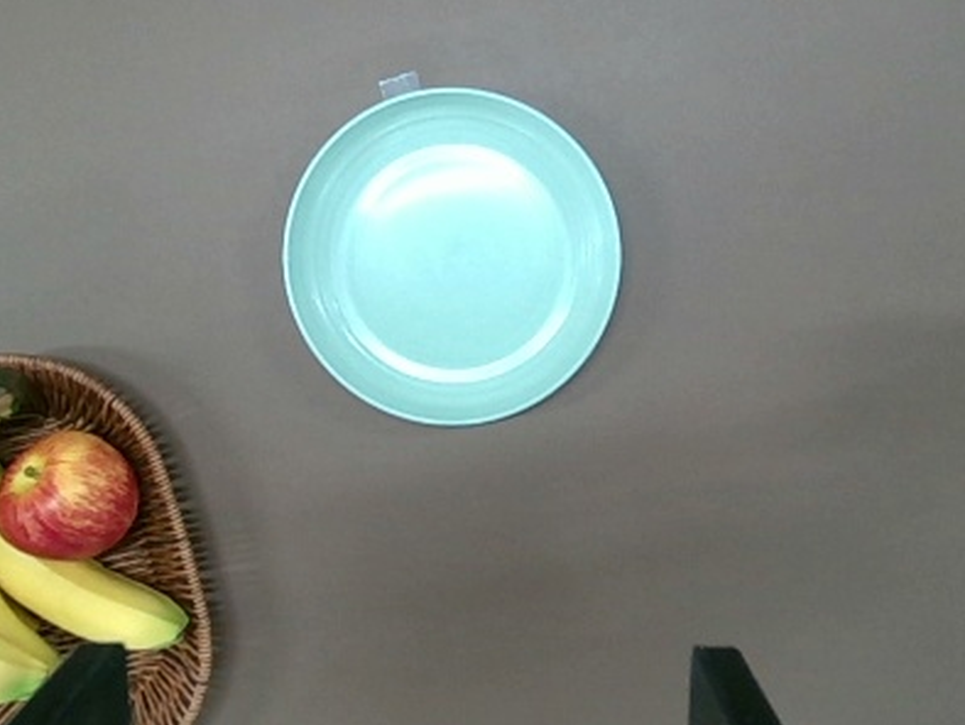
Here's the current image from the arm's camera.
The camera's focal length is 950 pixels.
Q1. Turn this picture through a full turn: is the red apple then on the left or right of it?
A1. left

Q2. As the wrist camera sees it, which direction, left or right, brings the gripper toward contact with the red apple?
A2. left

